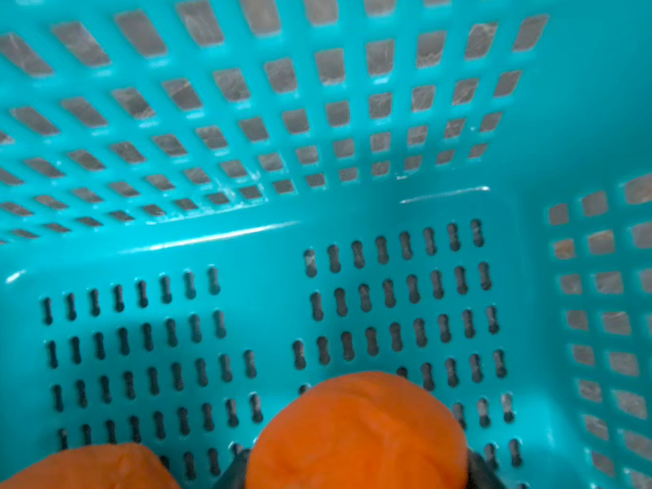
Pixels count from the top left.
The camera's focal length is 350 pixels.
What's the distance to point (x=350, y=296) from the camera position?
Roughly 140 mm.

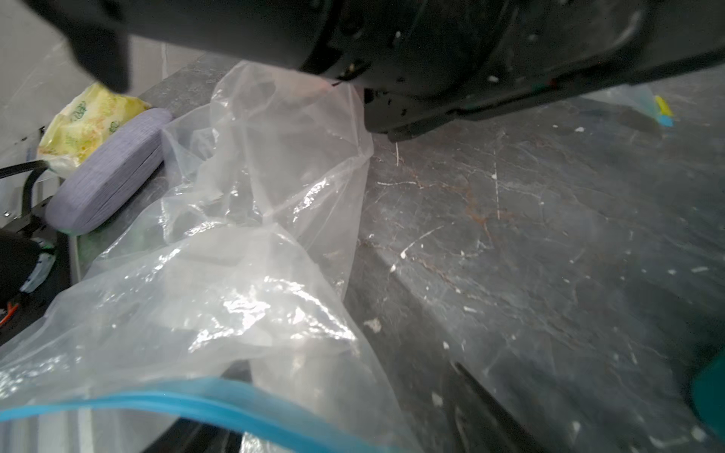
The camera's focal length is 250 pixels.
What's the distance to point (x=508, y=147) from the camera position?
Roughly 206 mm.

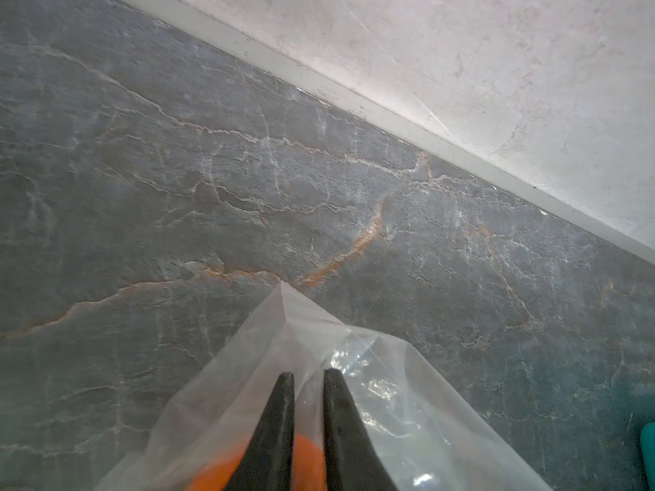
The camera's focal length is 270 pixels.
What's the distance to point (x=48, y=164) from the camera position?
Roughly 106 mm.

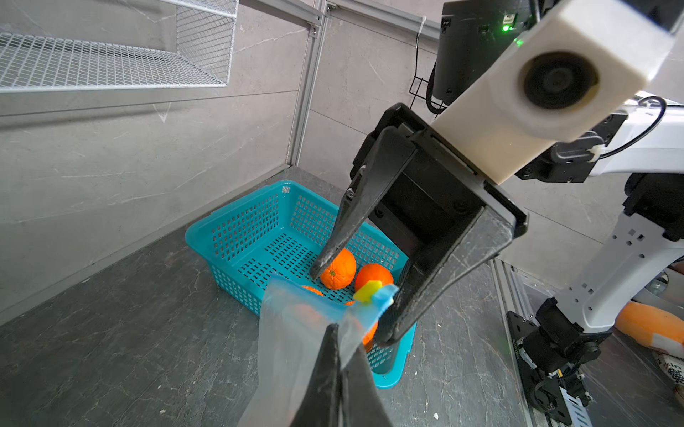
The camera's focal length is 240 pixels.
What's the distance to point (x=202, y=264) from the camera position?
Roughly 438 mm.

